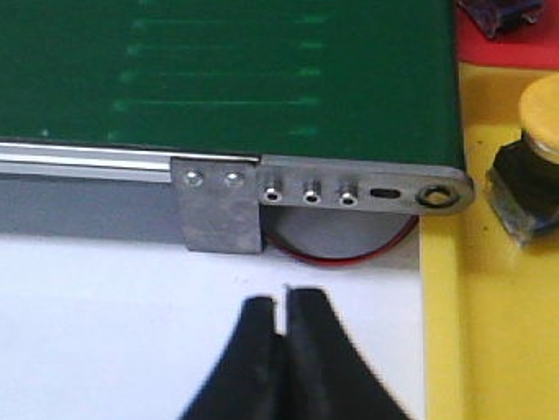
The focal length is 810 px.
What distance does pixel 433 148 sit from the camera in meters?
0.302

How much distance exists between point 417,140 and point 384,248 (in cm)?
6.9

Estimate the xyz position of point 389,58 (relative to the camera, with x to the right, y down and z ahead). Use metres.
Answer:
(0.045, -0.062, 0.326)

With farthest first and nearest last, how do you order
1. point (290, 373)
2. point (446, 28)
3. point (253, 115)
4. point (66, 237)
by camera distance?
1. point (66, 237)
2. point (446, 28)
3. point (253, 115)
4. point (290, 373)

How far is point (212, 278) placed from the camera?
1.164ft

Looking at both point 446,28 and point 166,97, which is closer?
point 166,97

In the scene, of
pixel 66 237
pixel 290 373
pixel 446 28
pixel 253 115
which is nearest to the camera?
pixel 290 373

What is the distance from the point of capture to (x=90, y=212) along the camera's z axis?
0.366 meters

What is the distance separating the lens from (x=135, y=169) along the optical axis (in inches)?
12.18

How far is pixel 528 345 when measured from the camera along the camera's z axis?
0.337m

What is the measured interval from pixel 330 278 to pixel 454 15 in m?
0.127

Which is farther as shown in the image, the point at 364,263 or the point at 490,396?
the point at 364,263

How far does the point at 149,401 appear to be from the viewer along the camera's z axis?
1.074 ft

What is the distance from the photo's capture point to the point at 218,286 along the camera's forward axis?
35.3 centimetres

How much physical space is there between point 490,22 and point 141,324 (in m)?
0.231

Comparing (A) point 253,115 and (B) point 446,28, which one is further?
(B) point 446,28

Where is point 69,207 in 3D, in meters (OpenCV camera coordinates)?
(-0.095, -0.001, 0.366)

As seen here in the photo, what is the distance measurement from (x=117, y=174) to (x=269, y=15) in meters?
0.094

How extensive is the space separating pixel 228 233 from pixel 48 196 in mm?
91

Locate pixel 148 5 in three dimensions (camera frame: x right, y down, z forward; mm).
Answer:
(-56, -87, 340)

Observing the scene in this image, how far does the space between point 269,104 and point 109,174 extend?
6.8cm

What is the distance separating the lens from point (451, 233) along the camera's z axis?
0.332 metres

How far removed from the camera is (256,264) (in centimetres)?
35.8
